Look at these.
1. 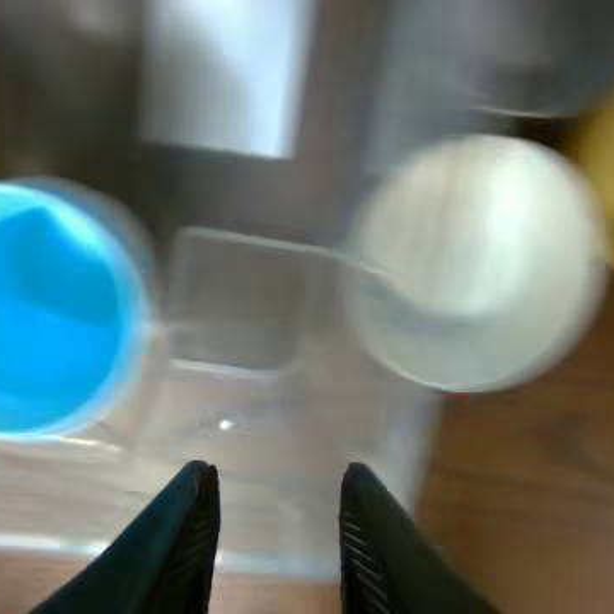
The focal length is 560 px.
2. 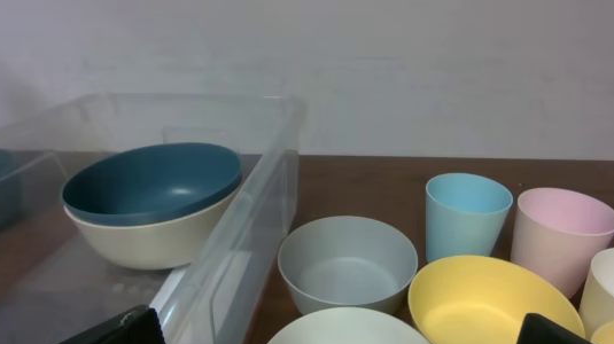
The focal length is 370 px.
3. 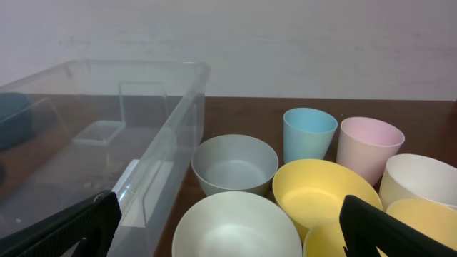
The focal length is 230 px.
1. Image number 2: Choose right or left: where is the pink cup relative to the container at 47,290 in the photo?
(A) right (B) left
A
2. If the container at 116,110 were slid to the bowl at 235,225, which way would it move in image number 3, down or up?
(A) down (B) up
A
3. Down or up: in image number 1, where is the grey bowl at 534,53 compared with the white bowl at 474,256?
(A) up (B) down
A
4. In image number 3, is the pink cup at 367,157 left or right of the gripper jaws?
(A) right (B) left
A
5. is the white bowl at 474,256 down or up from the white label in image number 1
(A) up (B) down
B
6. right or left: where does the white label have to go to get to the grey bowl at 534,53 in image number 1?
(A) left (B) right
B
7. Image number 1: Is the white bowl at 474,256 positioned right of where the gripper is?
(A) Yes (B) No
A
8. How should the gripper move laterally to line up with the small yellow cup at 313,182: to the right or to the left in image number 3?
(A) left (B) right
B
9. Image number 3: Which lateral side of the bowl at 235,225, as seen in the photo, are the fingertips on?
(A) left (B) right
A
